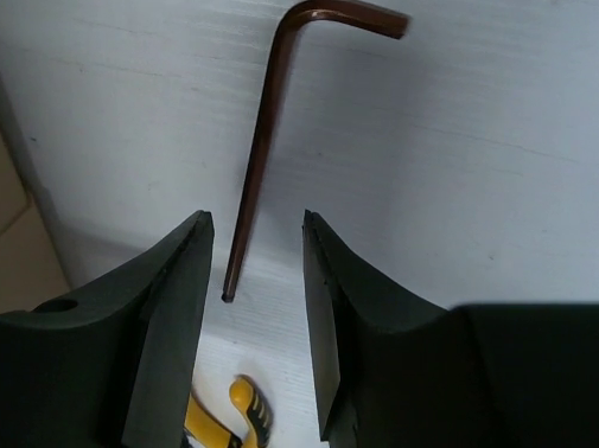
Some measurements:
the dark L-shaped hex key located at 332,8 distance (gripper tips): 6.8 cm.
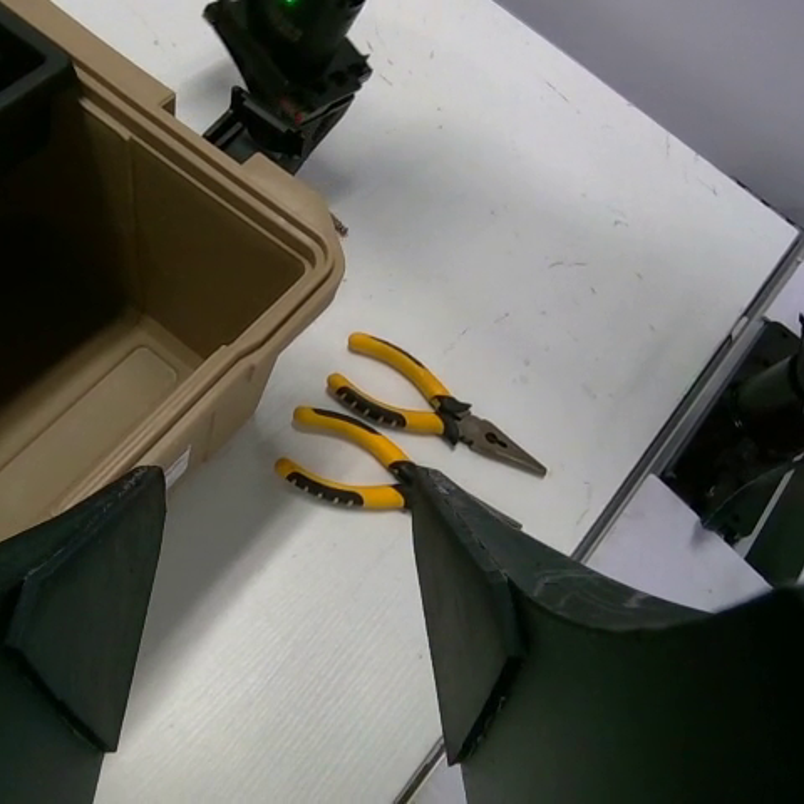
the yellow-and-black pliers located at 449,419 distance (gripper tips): 31.5 cm.
